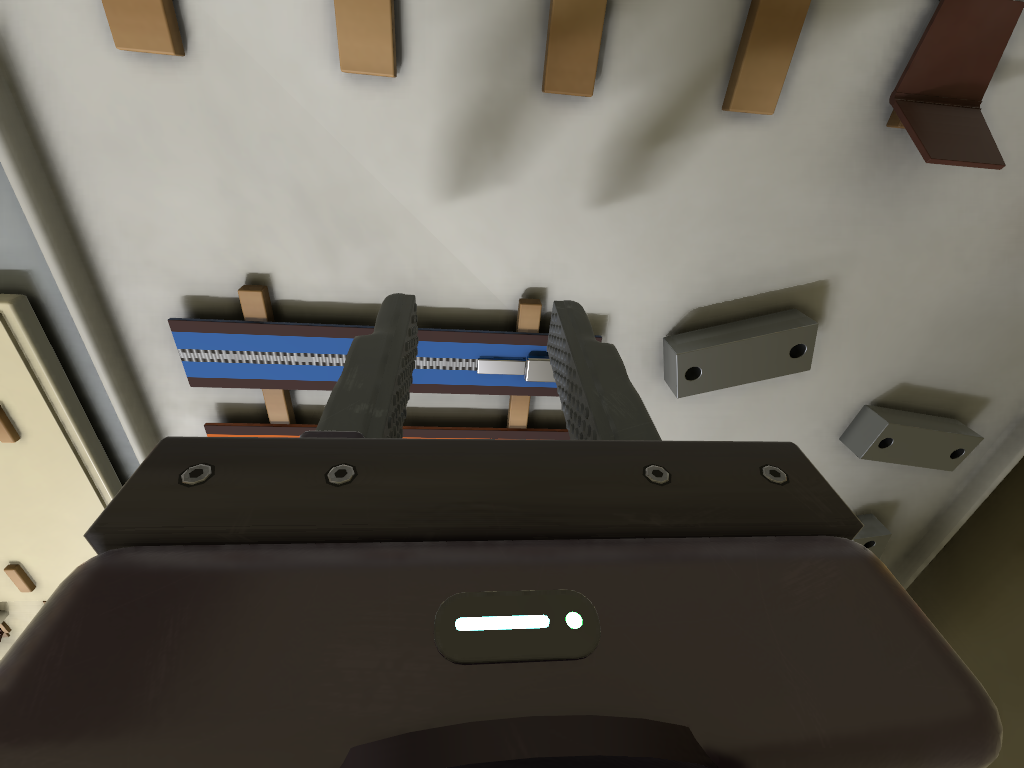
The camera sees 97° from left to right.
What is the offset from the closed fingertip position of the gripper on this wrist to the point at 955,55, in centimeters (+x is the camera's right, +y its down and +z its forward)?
(17.0, -9.6, 0.2)

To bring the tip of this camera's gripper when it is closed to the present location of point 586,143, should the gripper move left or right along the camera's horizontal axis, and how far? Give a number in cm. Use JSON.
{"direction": "right", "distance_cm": 3.9}

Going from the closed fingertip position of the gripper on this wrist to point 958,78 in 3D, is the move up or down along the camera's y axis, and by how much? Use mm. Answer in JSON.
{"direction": "up", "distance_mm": 91}

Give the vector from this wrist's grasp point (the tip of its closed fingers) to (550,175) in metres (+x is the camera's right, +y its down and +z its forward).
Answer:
(0.025, -0.062, 0.021)

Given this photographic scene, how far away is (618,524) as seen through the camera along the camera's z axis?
66mm

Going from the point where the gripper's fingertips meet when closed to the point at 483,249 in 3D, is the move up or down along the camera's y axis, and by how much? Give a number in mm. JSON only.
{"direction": "up", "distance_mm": 36}

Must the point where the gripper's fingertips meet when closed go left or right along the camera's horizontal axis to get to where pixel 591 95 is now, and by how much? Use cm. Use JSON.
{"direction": "right", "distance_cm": 3.8}

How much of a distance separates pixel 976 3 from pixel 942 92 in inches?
1.01

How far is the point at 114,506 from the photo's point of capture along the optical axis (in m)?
0.062

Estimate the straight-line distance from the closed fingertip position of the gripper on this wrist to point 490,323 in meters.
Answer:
0.054

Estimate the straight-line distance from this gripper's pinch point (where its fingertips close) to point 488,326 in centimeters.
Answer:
5.4

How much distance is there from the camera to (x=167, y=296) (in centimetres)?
19.7

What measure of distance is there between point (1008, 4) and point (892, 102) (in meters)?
0.041

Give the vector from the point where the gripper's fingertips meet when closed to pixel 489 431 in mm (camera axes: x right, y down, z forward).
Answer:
(-2, 47, 75)

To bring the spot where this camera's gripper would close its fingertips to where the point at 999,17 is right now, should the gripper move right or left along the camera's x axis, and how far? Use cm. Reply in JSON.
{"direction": "right", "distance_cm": 18.0}

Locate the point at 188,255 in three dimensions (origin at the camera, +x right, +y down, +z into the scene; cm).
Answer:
(-13.4, -5.3, 18.8)

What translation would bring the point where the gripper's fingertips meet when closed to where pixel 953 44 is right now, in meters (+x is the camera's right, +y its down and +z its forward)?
(0.167, -0.099, 0.000)

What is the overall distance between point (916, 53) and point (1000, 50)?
32 mm

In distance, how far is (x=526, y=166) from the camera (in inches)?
7.10

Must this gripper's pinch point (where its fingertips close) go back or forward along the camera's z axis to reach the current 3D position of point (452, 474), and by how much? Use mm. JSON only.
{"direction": "back", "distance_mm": 91}
